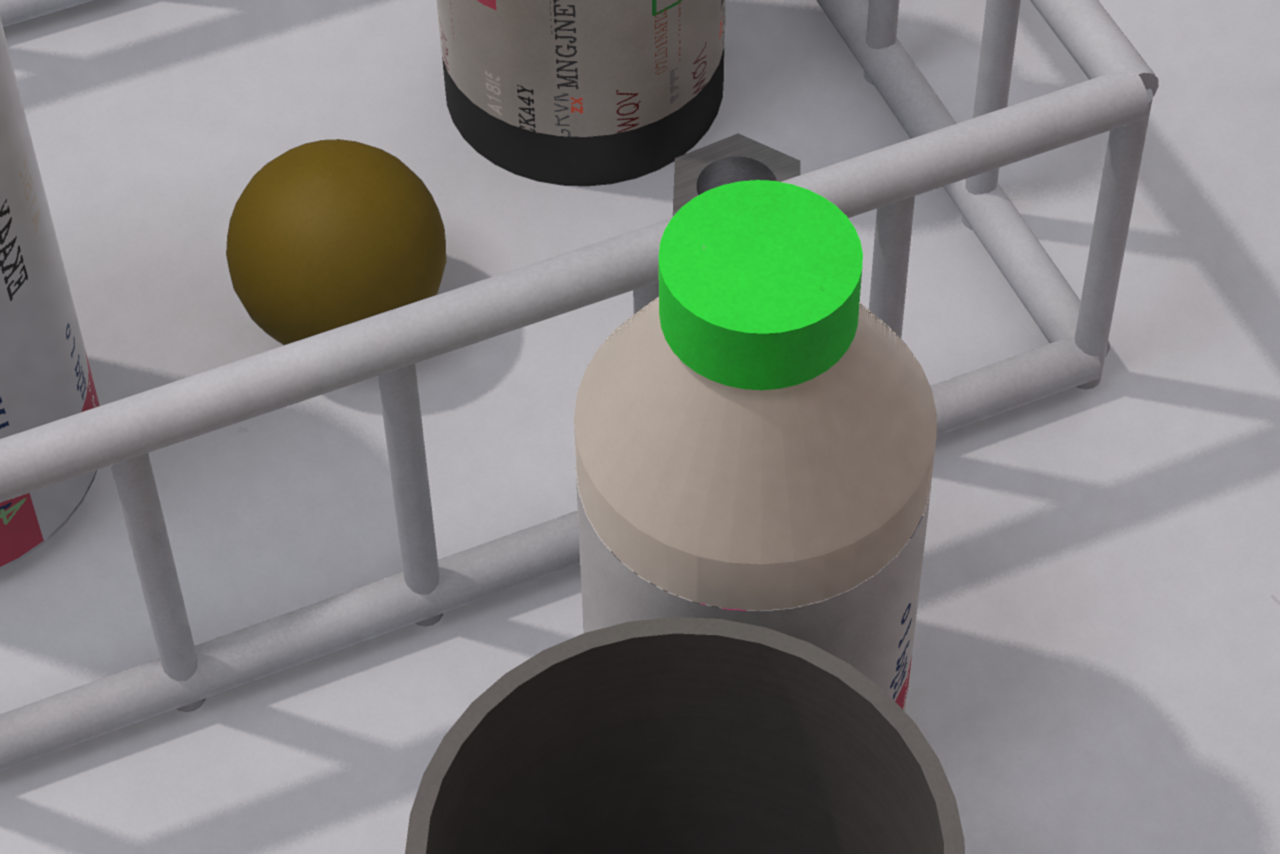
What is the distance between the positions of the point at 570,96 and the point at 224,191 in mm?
78

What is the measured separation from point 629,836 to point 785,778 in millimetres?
34

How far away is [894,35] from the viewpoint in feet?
1.99

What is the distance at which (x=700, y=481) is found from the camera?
1.414 feet

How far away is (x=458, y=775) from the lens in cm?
42.5

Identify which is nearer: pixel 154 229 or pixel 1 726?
pixel 1 726

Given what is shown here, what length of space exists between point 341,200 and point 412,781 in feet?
0.36

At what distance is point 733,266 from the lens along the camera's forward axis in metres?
0.42

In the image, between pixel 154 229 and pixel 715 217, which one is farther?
pixel 154 229

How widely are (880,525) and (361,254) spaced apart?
0.474 feet

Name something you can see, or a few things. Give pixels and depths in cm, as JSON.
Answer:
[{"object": "bottle", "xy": [759, 439], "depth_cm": 42.7}]

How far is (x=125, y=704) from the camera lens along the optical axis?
0.51 m

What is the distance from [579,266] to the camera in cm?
47.5

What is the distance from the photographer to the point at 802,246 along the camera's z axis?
42.2 cm

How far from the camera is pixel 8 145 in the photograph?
0.48 meters

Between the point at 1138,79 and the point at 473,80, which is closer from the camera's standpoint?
the point at 1138,79

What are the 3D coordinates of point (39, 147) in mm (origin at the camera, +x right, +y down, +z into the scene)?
(-127, -59, 608)

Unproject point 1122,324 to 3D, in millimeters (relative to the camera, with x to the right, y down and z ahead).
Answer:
(97, -21, 575)
